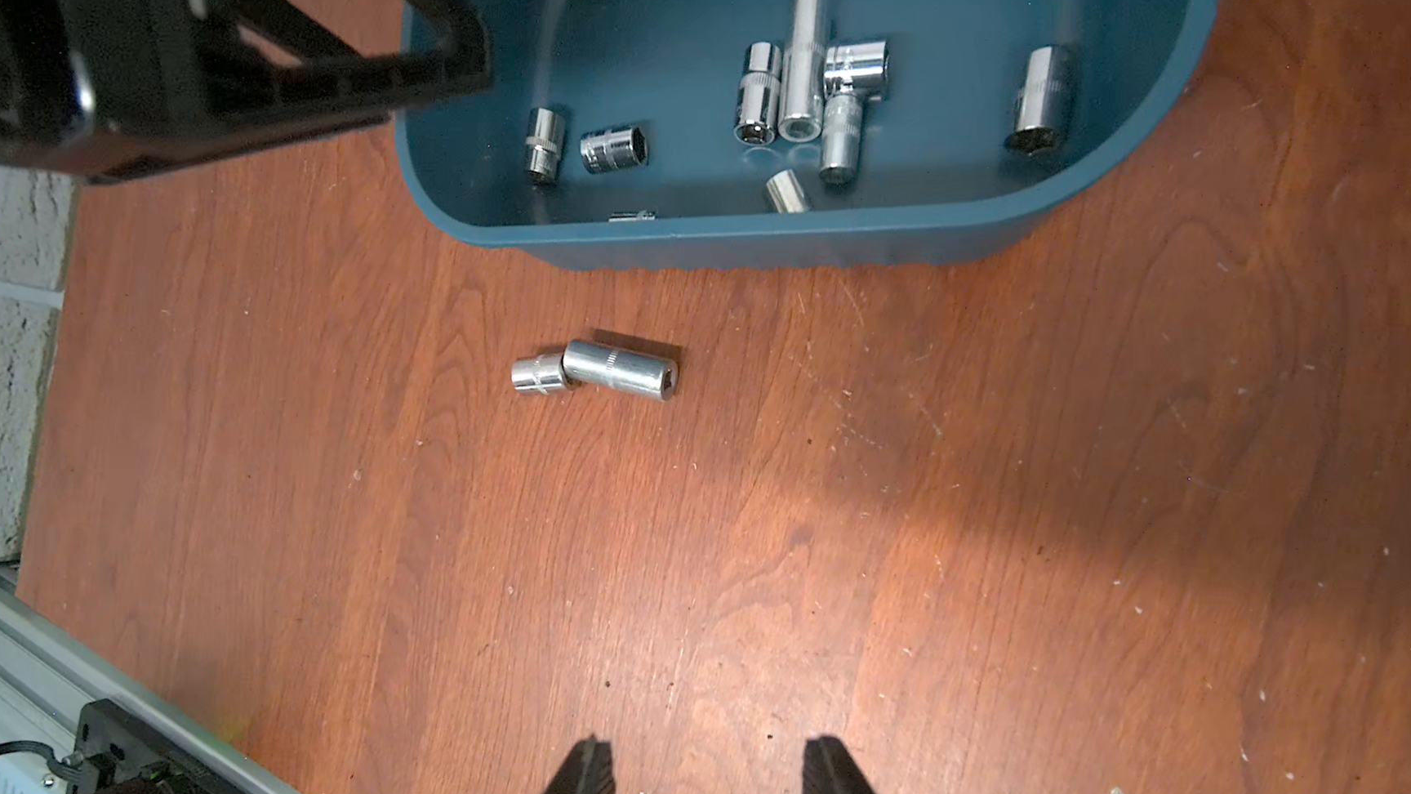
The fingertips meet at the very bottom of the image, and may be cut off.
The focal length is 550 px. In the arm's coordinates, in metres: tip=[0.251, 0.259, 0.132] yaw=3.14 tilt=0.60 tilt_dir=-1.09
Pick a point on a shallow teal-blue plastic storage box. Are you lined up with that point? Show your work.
Shallow teal-blue plastic storage box: at (619, 51)
Spot straight below the gripper: (818, 623)
Error right in the picture: about -0.084 m
Error up in the picture: about 0.228 m
Picture right, in the arm's axes = (cos(yaw), sin(yaw)) = (cos(3.14), sin(3.14)) = (-1.000, 0.002)
Picture up, in the arm's axes = (-sin(yaw), cos(yaw)) = (-0.002, -1.000)
Move = error right * picture right + error up * picture up = -0.084 * (-1.000, 0.002) + 0.228 * (-0.002, -1.000) = (0.084, -0.228) m
Target = tip + move = (0.251, 0.259) + (0.084, -0.228) = (0.335, 0.031) m
Distance to move = sqrt(0.084^2 + (-0.228)^2) = 0.243 m
Lined up (within 0.02 m)? 0.243 >= 0.02, so no
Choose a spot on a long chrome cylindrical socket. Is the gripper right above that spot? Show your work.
Long chrome cylindrical socket: at (761, 65)
Spot straight below the gripper: (818, 623)
Error right in the picture: about -0.017 m
Error up in the picture: about 0.198 m
Picture right, in the arm's axes = (cos(yaw), sin(yaw)) = (cos(3.14), sin(3.14)) = (-1.000, 0.002)
Picture up, in the arm's axes = (-sin(yaw), cos(yaw)) = (-0.002, -1.000)
Move = error right * picture right + error up * picture up = -0.017 * (-1.000, 0.002) + 0.198 * (-0.002, -1.000) = (0.017, -0.198) m
Target = tip + move = (0.251, 0.259) + (0.017, -0.198) = (0.268, 0.061) m
Distance to move = sqrt(0.017^2 + (-0.198)^2) = 0.199 m
Lined up (within 0.02 m)? 0.199 >= 0.02, so no
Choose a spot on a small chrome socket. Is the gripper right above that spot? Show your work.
Small chrome socket: at (1043, 103)
Spot straight below the gripper: (818, 623)
Error right in the picture: about 0.076 m
Error up in the picture: about 0.163 m
Picture right, in the arm's axes = (cos(yaw), sin(yaw)) = (cos(3.14), sin(3.14)) = (-1.000, 0.002)
Picture up, in the arm's axes = (-sin(yaw), cos(yaw)) = (-0.002, -1.000)
Move = error right * picture right + error up * picture up = 0.076 * (-1.000, 0.002) + 0.163 * (-0.002, -1.000) = (-0.076, -0.163) m
Target = tip + move = (0.251, 0.259) + (-0.076, -0.163) = (0.175, 0.096) m
Distance to move = sqrt((-0.076)^2 + (-0.163)^2) = 0.180 m
Lined up (within 0.02 m)? 0.180 >= 0.02, so no
